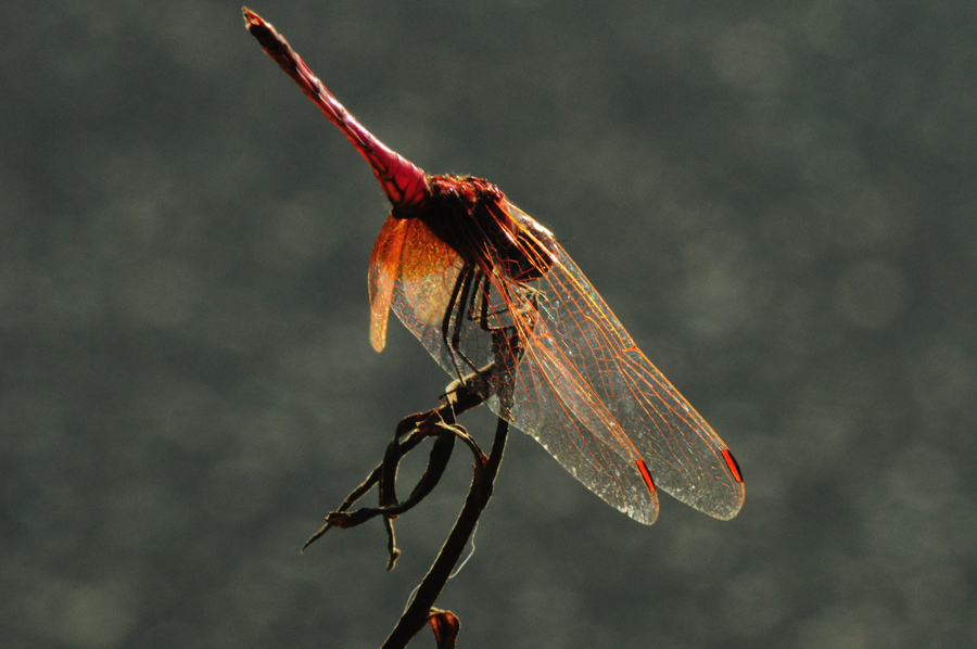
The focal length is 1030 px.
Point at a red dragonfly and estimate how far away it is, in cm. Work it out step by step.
Position in the image: (527, 330)
Endpoints: (244, 9), (718, 517)
Size in pixels = √((718 - 244)² + (517 - 9)²) = 695 px
Real size ≈ 5.6 cm
Depth = focal length · real size / size in pixels = 1030 · 5.6 / 695 = 8.3 cm
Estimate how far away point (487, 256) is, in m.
0.080
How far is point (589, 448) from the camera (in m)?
0.081
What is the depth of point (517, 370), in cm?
8.0
